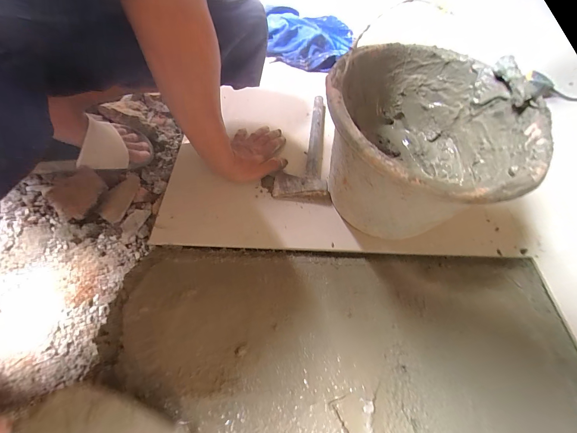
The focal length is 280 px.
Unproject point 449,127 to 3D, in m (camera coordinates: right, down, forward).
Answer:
(0.268, -0.148, 0.466)

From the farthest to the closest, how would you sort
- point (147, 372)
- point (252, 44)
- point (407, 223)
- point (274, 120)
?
point (274, 120), point (252, 44), point (407, 223), point (147, 372)

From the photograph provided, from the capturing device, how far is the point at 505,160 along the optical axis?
14.10 inches

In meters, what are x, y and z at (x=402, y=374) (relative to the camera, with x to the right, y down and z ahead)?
(0.141, 0.195, 0.345)

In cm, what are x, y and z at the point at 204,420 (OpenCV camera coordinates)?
(-9.3, 22.5, 30.9)

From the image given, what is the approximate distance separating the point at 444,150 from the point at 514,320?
27.1 centimetres

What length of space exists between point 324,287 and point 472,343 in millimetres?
206

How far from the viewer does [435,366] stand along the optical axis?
1.160ft

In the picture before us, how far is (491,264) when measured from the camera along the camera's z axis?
1.430 feet

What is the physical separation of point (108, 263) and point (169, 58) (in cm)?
32.9

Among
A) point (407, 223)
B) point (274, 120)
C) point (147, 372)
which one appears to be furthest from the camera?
point (274, 120)

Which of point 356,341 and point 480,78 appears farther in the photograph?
point 480,78

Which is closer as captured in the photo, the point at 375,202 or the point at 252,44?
the point at 375,202

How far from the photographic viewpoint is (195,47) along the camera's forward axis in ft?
1.052

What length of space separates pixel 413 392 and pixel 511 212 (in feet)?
1.175

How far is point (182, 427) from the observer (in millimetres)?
294

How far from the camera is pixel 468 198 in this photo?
0.265 metres

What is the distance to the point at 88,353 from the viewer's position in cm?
38.1

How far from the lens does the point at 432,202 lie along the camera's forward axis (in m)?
0.293

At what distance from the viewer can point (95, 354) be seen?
380 mm

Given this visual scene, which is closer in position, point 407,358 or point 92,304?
point 407,358

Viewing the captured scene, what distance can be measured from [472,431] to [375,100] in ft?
1.550

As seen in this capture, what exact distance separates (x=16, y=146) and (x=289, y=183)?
1.134ft
